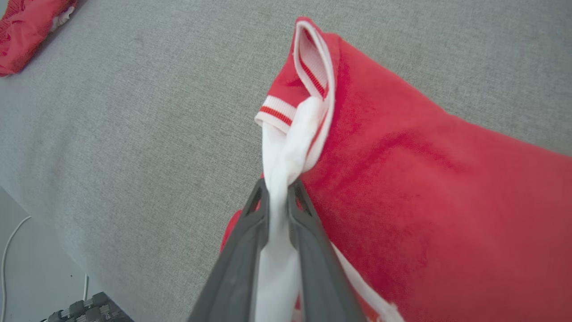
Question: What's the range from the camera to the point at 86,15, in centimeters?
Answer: 25.6 cm or so.

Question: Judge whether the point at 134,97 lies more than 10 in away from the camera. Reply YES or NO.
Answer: NO.

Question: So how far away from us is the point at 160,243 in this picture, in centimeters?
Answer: Estimated at 16.3 cm.

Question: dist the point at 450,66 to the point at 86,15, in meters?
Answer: It's about 0.395 m.

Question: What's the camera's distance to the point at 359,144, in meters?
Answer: That's 0.126 m.

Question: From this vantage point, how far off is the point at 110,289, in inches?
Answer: I'd estimate 6.8 in.

